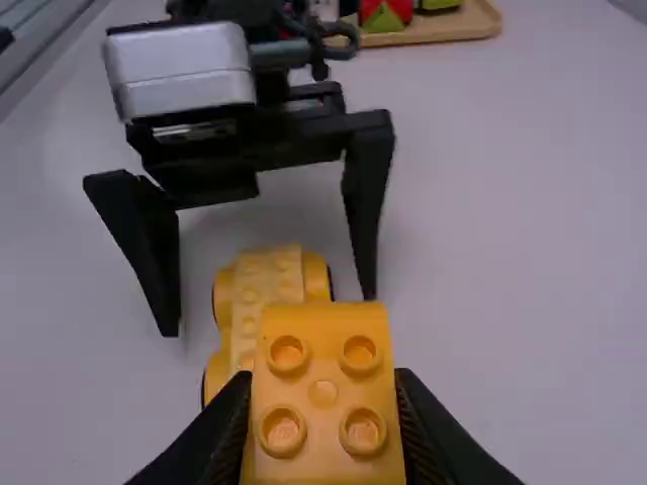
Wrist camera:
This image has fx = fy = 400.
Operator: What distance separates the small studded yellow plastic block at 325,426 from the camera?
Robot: The small studded yellow plastic block at 325,426 has a depth from the camera of 83 millimeters.
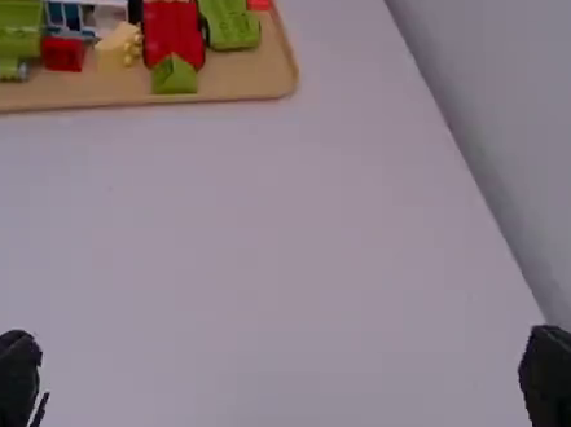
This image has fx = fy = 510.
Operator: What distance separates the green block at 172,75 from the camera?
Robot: The green block at 172,75 has a depth from the camera of 484 millimeters.
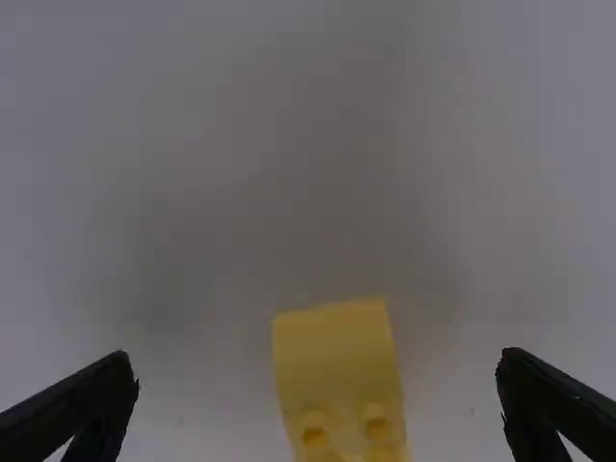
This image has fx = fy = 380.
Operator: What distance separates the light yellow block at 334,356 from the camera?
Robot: The light yellow block at 334,356 has a depth from the camera of 99 millimeters.
